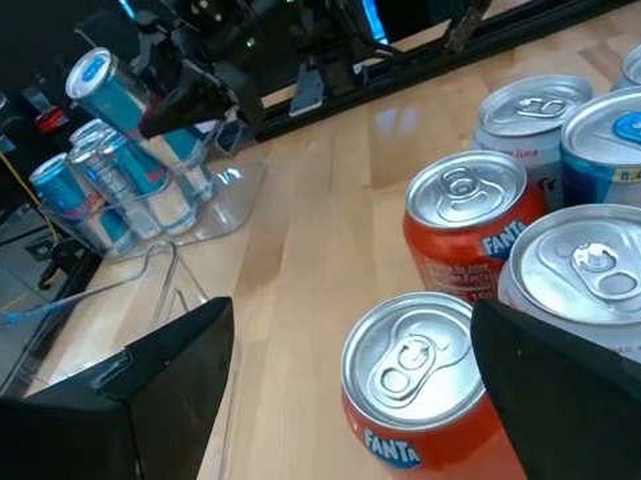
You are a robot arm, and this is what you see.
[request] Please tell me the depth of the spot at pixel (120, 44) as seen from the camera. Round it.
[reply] 285 centimetres.
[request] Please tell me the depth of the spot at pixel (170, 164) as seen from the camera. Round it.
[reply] 48 centimetres.
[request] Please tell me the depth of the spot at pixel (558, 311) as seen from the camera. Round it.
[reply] 14 centimetres.
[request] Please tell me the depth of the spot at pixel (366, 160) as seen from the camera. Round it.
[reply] 49 centimetres.
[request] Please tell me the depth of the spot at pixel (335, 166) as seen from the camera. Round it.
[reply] 51 centimetres.
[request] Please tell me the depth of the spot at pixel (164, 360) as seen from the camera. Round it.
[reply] 7 centimetres.
